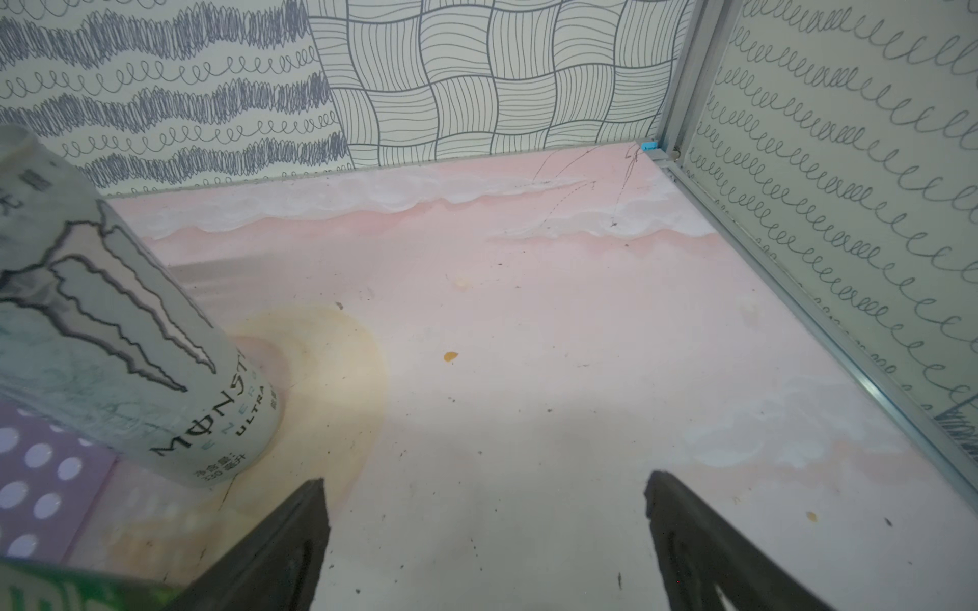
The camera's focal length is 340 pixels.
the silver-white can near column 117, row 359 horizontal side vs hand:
left
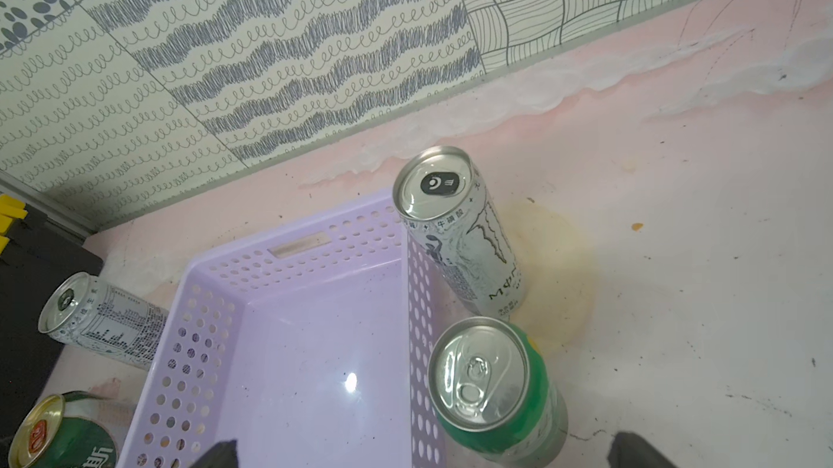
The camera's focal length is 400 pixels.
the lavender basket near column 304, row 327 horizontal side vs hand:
left
